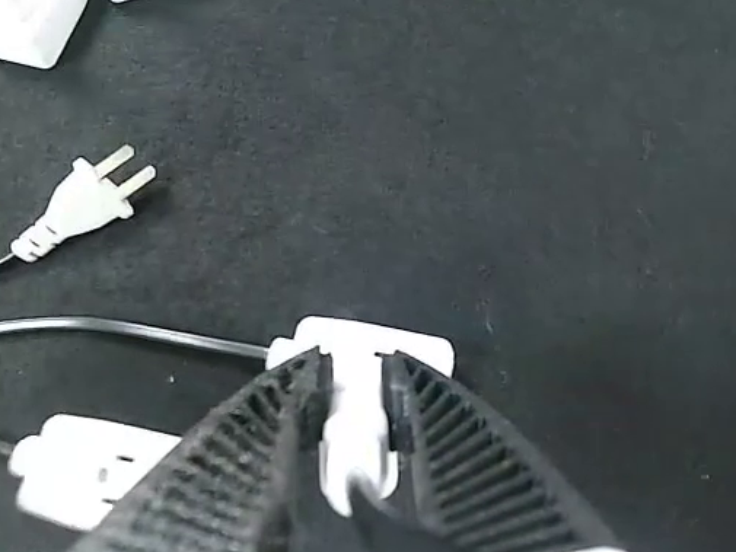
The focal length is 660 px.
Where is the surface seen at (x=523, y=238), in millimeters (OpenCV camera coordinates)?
(54, -13, 229)

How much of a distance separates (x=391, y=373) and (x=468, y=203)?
0.121 metres

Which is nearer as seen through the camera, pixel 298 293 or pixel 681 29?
pixel 298 293

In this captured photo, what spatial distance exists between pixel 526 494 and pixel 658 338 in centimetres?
14.4

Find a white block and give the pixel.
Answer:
(413, 345)

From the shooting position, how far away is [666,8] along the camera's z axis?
0.851 feet

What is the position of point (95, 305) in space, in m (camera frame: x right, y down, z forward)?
(-0.091, 0.010, 0.227)

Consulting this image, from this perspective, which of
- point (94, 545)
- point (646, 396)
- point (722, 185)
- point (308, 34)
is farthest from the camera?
point (308, 34)

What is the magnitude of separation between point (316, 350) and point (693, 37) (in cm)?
21.1

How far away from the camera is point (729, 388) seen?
0.682 ft

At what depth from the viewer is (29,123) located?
0.831 ft

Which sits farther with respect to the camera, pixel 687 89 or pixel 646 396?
pixel 687 89

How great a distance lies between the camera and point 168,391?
21.6 centimetres

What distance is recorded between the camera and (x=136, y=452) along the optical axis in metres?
0.190

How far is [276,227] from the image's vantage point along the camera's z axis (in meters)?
0.234

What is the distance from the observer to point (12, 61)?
0.263 m

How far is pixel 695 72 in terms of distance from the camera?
0.816 ft

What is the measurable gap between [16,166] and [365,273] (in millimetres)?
133
